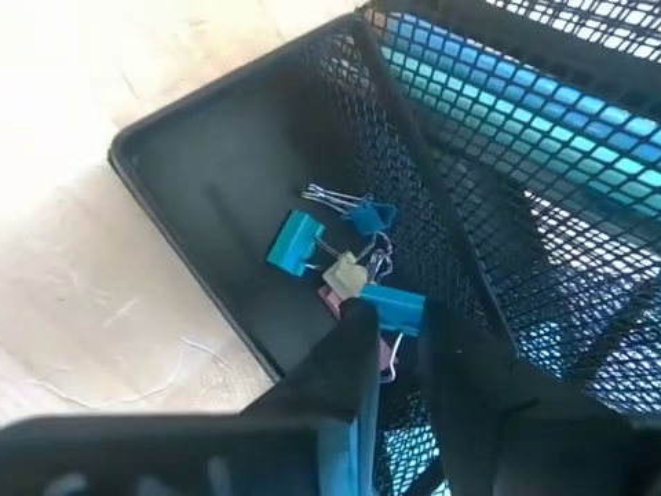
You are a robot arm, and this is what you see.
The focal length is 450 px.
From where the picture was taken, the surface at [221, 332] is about 4.8 inches away.
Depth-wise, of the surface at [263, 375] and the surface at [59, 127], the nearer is the surface at [59, 127].
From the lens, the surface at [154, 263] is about 4.5 inches away.
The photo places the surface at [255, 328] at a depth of 4.9 inches.
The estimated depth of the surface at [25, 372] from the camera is 4.2 inches.
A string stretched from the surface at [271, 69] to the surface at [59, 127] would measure 2.0 inches.
